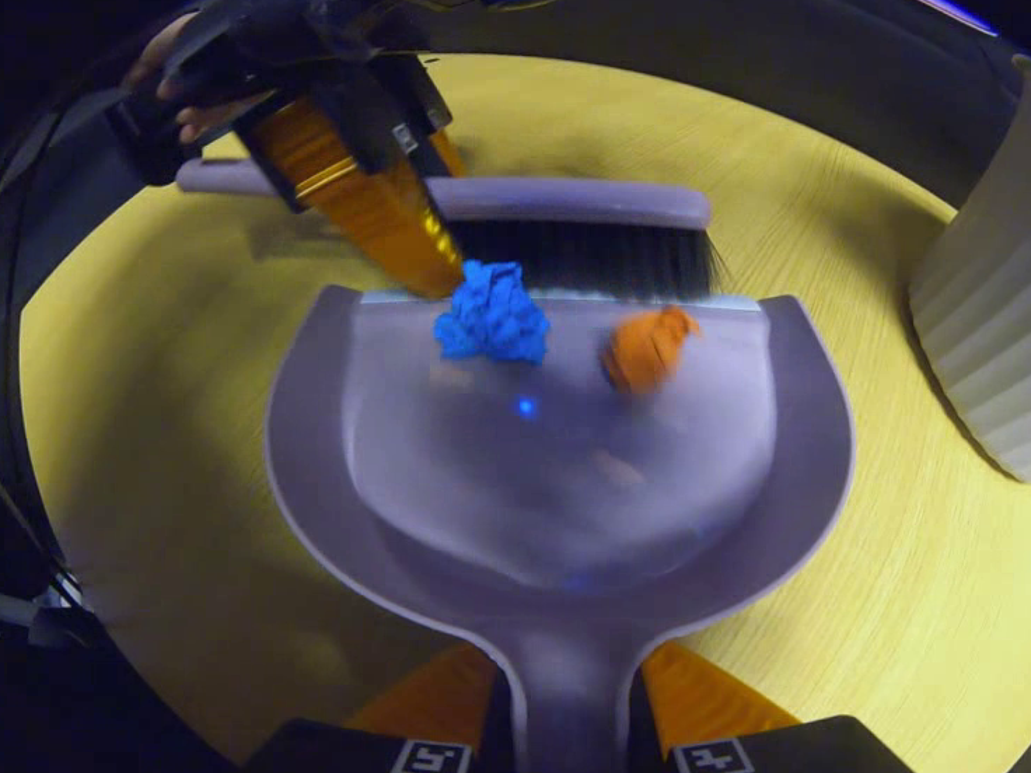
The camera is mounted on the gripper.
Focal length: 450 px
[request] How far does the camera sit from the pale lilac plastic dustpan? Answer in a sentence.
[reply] Seen from the camera, the pale lilac plastic dustpan lies at a depth of 16.8 cm.
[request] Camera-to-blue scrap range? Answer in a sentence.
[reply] From where the picture was taken, the blue scrap is about 17.1 cm away.
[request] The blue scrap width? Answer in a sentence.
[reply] Width-wise, the blue scrap comes in at 3.9 cm.
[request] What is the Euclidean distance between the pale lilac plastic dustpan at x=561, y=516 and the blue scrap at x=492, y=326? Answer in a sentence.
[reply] As the crow flies, the pale lilac plastic dustpan at x=561, y=516 to the blue scrap at x=492, y=326 is 8.8 cm.
